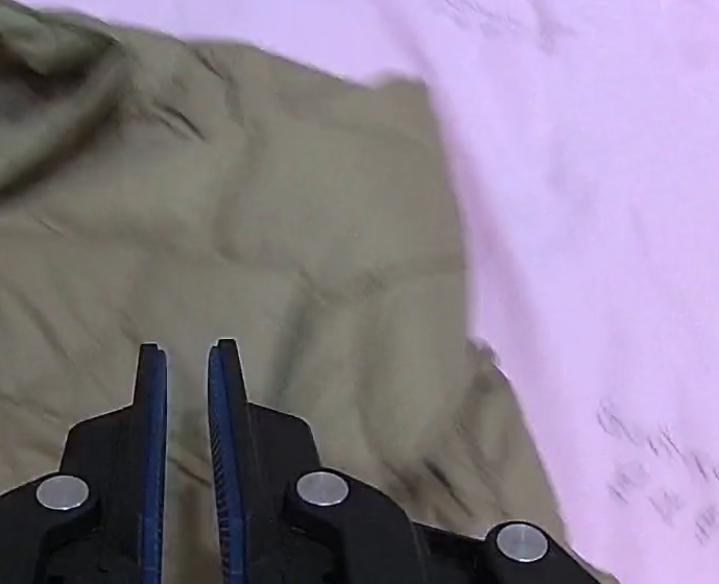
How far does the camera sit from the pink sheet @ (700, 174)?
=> Around 28.3 cm
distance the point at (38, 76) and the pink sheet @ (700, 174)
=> Around 33.8 cm
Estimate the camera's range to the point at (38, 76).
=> Around 28.8 cm
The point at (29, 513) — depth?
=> Around 6.8 cm
